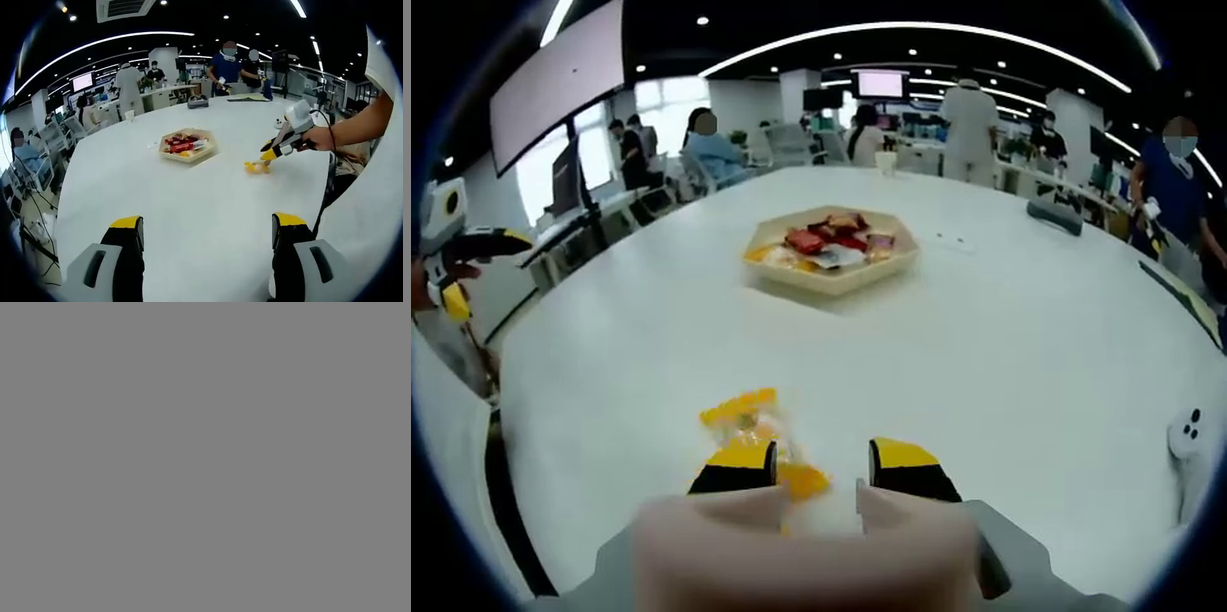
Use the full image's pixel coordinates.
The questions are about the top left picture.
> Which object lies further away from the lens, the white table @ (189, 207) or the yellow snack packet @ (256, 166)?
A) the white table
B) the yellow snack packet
B
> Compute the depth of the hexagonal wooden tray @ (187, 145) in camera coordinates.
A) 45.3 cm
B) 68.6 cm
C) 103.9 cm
A
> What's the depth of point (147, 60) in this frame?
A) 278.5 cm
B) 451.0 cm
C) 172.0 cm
B
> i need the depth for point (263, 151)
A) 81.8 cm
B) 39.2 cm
B
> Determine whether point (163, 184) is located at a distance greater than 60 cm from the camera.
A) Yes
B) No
B
